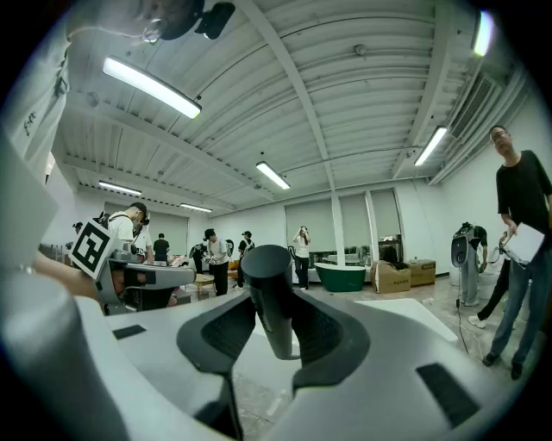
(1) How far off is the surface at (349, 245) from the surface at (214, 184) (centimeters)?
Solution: roughly 405.0 cm
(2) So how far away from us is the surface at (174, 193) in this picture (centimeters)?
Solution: It's roughly 297.3 cm from the lens.
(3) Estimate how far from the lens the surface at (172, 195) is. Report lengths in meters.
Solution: About 3.481 m.
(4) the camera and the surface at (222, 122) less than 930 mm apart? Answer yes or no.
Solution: No
